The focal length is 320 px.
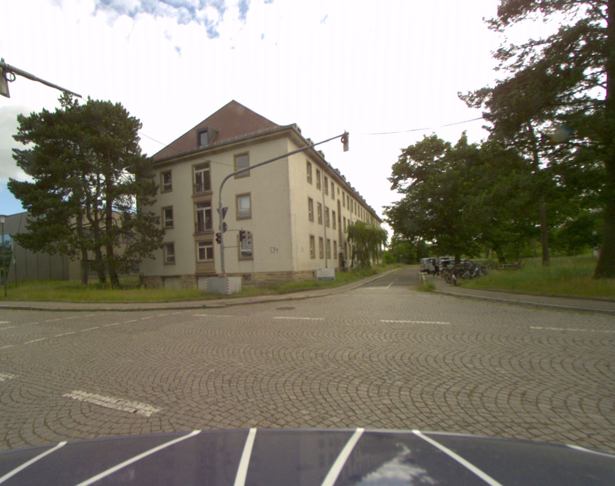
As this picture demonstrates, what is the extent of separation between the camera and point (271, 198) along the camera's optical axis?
25.7 meters

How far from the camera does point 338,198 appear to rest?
40866mm

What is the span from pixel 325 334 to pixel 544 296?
9.93m

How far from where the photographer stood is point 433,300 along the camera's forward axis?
14435mm

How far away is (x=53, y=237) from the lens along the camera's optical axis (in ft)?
65.5

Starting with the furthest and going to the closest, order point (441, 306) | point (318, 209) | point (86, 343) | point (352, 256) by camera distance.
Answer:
point (352, 256), point (318, 209), point (441, 306), point (86, 343)

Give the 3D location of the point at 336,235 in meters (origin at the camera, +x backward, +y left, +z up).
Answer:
(-39.32, -3.11, 0.84)

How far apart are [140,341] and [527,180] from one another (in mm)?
15010

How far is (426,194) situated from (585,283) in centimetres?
1482

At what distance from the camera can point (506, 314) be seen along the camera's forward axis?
1051cm

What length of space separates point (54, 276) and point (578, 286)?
152 ft

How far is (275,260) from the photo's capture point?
25.4 meters

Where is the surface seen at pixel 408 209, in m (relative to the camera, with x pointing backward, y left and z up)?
(-31.16, -8.74, 2.90)

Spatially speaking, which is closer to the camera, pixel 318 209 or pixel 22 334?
pixel 22 334

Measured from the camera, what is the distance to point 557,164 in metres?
15.5

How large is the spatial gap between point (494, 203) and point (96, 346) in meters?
15.2

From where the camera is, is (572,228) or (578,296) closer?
(578,296)

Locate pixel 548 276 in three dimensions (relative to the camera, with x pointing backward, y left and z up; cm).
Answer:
(-1796, -1165, -176)

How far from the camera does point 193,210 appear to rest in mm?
28177

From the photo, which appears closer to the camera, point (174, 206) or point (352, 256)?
point (174, 206)

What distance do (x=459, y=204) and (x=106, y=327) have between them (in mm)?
26198

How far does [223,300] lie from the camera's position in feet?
49.6

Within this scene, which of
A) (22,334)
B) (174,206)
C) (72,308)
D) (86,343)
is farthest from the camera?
(174,206)
